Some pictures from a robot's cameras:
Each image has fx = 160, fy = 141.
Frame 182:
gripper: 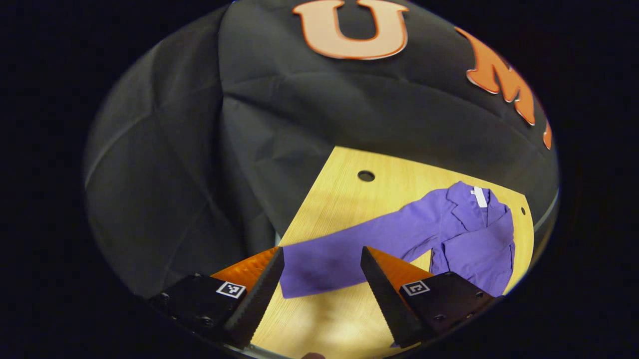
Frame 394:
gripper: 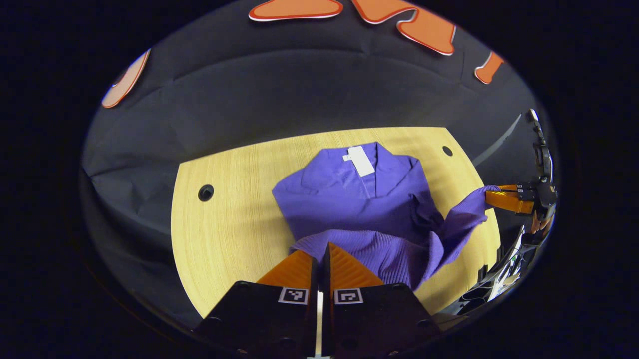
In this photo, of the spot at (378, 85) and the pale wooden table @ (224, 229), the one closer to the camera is the spot at (378, 85).
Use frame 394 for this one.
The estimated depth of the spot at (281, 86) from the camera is 236 mm.
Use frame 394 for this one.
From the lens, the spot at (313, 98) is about 293 mm away.
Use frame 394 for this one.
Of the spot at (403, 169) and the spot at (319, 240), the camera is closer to the spot at (319, 240).
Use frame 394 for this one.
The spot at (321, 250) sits 129 mm from the camera.
